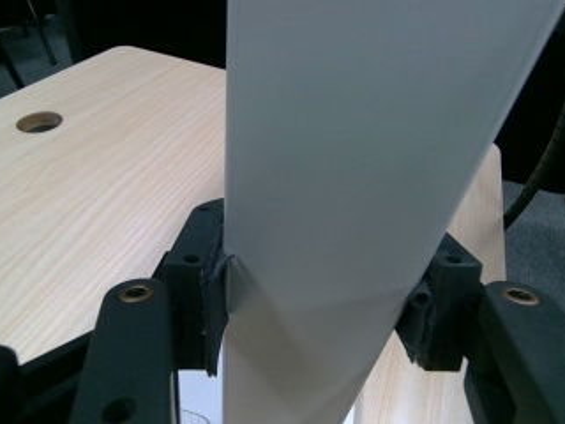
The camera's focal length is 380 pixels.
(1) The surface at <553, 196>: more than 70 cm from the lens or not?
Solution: Yes
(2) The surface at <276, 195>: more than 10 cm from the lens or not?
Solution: No
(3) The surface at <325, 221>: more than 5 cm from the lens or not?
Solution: Yes
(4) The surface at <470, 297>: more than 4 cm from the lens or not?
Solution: Yes
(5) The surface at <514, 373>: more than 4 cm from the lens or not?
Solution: Yes
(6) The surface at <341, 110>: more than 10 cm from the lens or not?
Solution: No
